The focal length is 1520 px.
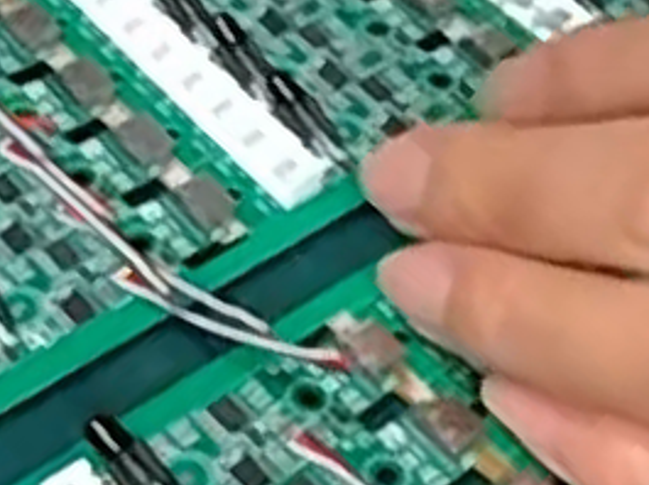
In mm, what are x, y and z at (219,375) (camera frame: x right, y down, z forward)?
(-15, 19, 219)

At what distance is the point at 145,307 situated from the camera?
0.734 ft

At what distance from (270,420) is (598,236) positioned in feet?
0.185

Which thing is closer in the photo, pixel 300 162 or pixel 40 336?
pixel 40 336

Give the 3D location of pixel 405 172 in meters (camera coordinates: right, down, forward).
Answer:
(0.011, -0.010, 0.216)

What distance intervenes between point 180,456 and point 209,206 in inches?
1.77

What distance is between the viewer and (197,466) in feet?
0.683

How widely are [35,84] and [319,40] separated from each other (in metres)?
0.051

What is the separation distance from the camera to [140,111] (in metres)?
0.249

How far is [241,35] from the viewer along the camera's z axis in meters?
0.262

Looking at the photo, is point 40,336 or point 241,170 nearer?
point 40,336

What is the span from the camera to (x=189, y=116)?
0.814 ft

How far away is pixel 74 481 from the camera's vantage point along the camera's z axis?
7.84 inches

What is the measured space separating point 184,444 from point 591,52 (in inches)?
3.09

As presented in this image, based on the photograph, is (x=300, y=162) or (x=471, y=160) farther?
(x=300, y=162)

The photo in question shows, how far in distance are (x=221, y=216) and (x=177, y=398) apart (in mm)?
34

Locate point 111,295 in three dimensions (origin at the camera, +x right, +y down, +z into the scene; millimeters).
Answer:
(-31, 8, 224)

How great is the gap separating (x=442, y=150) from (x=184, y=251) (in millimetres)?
45

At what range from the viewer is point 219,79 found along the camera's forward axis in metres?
0.250

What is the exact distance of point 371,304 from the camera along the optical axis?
0.756 ft

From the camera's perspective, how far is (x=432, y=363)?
224 mm
